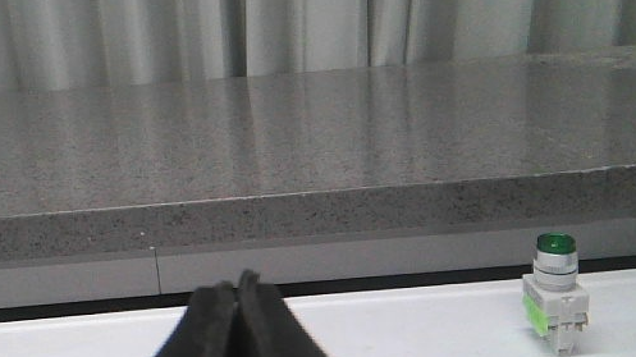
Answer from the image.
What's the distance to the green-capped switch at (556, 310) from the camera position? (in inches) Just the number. 16.8
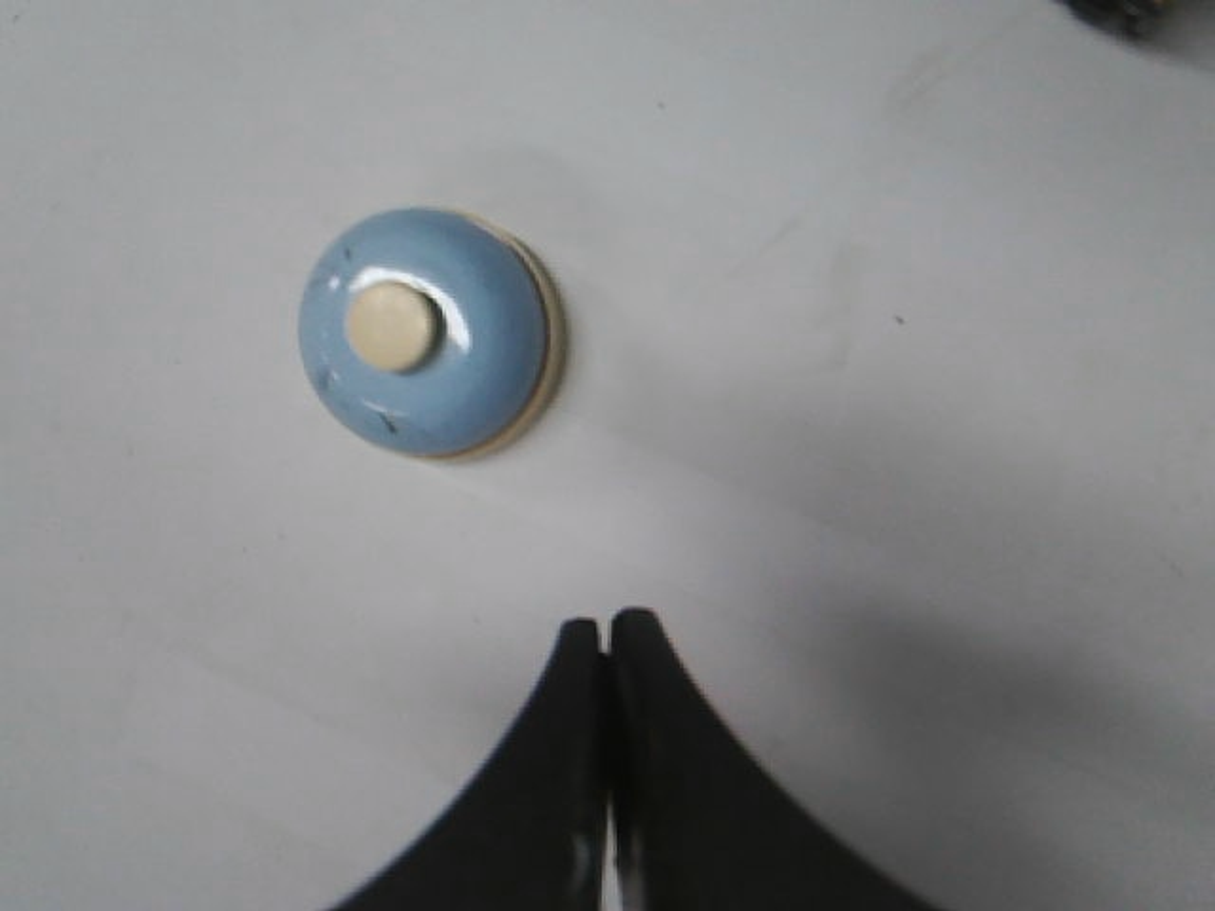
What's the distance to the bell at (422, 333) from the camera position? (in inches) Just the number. 8.0
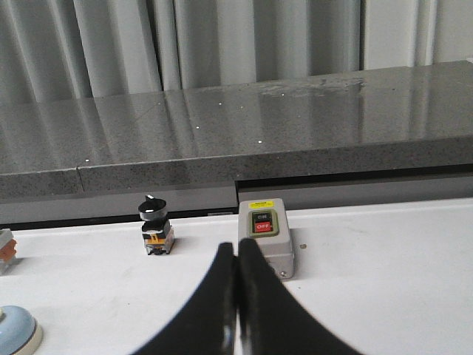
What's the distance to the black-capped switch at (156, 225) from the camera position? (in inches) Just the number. 17.7
